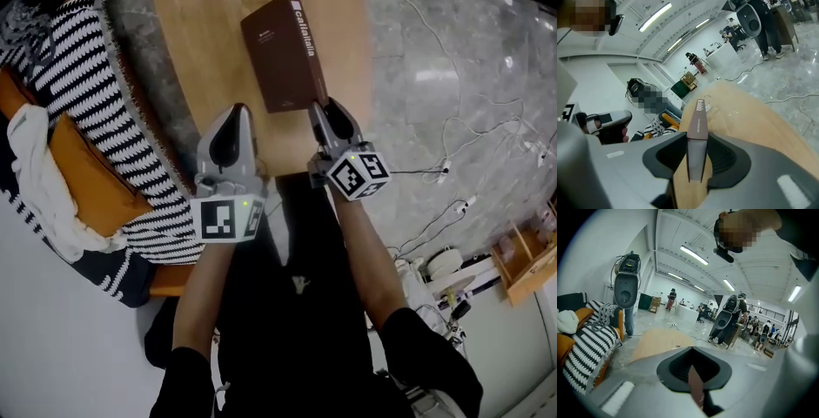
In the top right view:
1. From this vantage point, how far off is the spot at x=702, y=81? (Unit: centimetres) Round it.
Approximately 263 cm.
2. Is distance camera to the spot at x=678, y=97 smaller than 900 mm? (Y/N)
N
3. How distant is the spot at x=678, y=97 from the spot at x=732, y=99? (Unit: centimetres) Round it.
roughly 192 cm
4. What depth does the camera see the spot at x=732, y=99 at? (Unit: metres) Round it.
The depth is 0.31 m.
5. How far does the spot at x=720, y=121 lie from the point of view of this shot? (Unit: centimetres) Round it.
Roughly 29 cm.
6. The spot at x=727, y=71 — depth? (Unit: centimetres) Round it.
Looks like 157 cm.
